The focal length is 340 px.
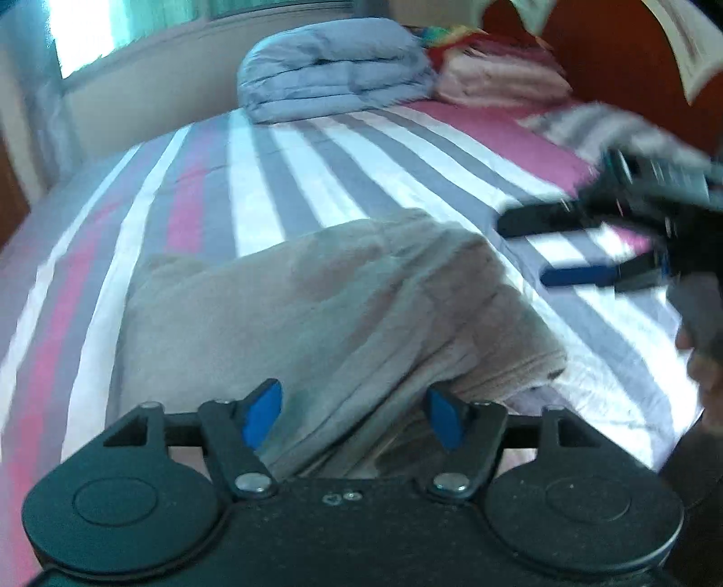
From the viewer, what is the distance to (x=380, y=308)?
0.171 metres

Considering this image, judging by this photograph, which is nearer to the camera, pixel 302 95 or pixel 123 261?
pixel 123 261

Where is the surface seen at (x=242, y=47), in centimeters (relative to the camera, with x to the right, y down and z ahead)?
(-49.6, -127.0, 116.9)

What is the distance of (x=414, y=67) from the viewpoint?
766 millimetres

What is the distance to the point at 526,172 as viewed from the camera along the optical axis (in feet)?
1.522

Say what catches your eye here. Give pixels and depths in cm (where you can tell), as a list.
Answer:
- striped bed (253, 190): 47.4 cm
- pants (316, 316)

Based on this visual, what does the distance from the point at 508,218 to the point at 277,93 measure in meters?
0.835

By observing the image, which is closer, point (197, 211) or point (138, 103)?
point (197, 211)

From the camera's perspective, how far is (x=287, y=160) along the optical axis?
1.800ft

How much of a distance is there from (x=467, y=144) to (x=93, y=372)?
0.687 m

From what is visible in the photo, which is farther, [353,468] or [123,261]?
[123,261]

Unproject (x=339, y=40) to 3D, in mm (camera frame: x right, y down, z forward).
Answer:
(-17, -716, 664)

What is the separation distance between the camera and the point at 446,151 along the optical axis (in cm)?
52.4

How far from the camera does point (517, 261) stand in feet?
0.983

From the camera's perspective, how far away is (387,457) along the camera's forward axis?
0.143 m

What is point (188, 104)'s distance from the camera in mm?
1250

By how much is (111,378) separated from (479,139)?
0.727 metres

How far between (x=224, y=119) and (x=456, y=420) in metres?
1.145
